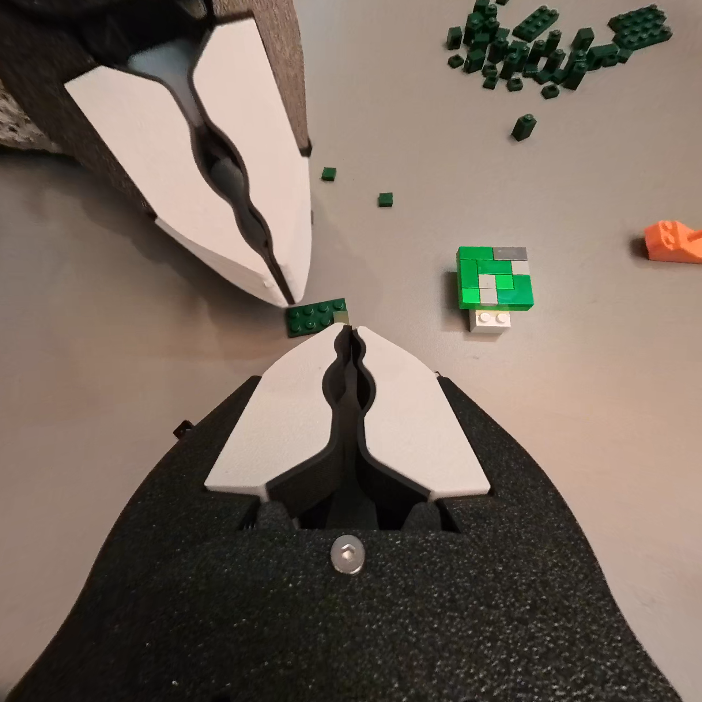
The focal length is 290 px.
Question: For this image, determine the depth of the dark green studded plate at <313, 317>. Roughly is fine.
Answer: 16 centimetres.

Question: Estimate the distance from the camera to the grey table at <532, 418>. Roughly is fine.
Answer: 14 centimetres.

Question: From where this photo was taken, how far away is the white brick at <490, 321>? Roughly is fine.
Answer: 14 centimetres.

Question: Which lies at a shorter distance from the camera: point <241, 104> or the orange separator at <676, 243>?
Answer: Point <241, 104>.

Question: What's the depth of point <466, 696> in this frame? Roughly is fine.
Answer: 4 centimetres.

